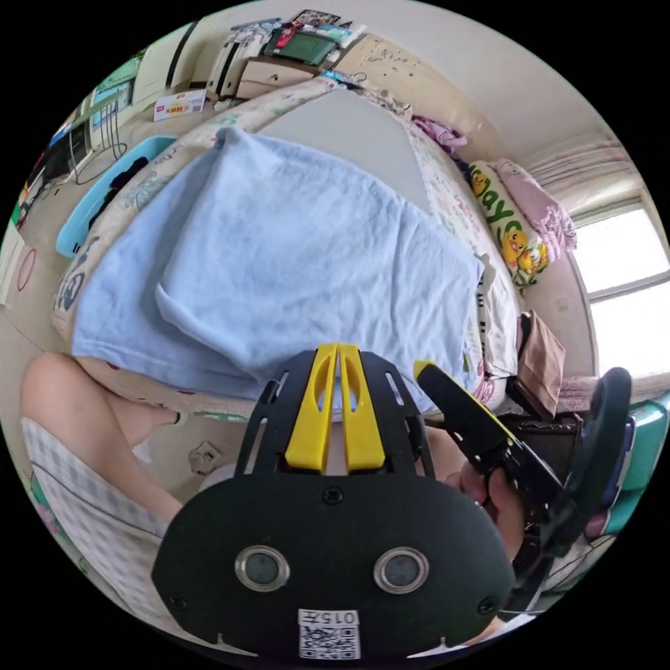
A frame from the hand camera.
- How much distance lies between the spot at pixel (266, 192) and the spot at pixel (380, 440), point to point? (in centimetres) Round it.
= 24
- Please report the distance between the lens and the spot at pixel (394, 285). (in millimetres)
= 258
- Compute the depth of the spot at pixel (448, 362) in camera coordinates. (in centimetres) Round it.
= 32
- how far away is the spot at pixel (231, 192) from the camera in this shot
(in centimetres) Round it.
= 14
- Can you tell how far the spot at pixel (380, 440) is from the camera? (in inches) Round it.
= 3
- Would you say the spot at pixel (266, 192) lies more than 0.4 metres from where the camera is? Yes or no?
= No.
